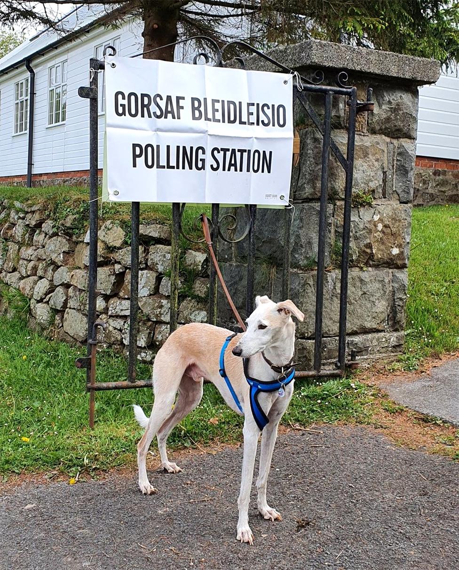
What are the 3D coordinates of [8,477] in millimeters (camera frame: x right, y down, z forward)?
(-1350, 1175, 3783)

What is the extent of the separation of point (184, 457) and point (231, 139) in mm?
2231

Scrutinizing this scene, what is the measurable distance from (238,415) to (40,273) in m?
4.32

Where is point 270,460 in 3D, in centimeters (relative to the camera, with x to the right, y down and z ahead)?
(22, 94, 330)

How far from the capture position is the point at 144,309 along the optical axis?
6.18m

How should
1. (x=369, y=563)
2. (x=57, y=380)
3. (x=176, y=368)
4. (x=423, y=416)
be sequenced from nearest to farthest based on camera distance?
(x=369, y=563)
(x=176, y=368)
(x=423, y=416)
(x=57, y=380)

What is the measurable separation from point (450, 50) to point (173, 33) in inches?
201

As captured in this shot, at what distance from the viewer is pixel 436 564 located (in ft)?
9.32

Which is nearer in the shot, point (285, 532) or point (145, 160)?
point (285, 532)

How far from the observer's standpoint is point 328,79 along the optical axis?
193 inches

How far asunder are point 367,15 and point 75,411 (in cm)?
666

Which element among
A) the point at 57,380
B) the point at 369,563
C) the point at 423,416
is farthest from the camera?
the point at 57,380

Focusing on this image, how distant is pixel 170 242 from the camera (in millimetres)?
6328

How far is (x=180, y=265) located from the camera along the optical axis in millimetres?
6109

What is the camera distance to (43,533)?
3.14 metres

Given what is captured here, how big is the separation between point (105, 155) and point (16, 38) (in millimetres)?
50800

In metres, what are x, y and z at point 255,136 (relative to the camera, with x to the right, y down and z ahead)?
(0.19, -1.09, 4.54)

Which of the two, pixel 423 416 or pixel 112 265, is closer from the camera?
pixel 423 416

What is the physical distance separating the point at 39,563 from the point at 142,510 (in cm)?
65

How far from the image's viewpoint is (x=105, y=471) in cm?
387

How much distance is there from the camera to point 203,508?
3400 millimetres

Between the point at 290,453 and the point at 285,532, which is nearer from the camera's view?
the point at 285,532

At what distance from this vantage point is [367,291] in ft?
17.3
